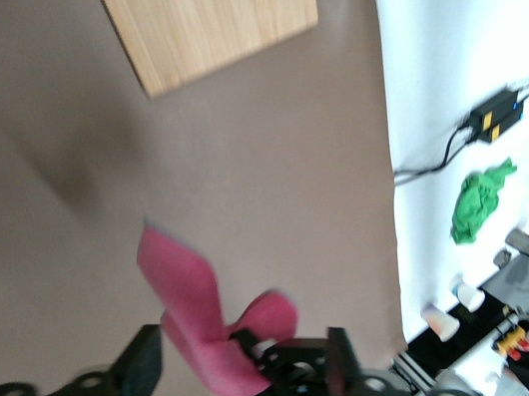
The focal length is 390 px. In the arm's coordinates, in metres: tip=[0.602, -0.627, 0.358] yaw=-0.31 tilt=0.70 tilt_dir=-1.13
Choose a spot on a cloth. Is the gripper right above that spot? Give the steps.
Cloth: at (191, 312)
Going straight down, the gripper lands at: (171, 240)
Error right in the picture ≈ -0.004 m
Error up in the picture ≈ -0.029 m
Picture right, in the arm's axes = (cos(yaw), sin(yaw)) = (cos(-0.31), sin(-0.31)) = (0.952, -0.305)
Picture up, in the arm's axes = (-sin(yaw), cos(yaw)) = (0.305, 0.952)
Move = error right · picture right + error up · picture up = -0.004 · (0.952, -0.305) + (-0.029) · (0.305, 0.952) = (-0.013, -0.026) m
Target = tip + move = (0.602, -0.627) + (-0.013, -0.026) = (0.589, -0.653) m
Length of the move = √((-0.013)² + (-0.026)²) = 0.029 m
Lined up (within 0.02 m)? 0.029 ≥ 0.02, so no
